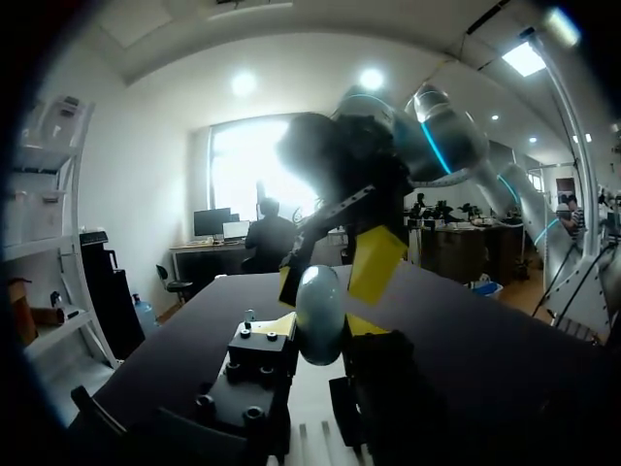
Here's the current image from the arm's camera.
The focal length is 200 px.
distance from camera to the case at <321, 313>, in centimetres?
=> 9.2 cm
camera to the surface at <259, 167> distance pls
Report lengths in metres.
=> 2.704 m
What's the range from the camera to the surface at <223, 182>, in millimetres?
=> 2679 mm
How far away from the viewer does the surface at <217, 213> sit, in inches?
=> 92.3 in
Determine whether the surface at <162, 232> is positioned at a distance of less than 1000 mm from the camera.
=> no
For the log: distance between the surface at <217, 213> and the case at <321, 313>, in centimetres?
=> 261.7 cm
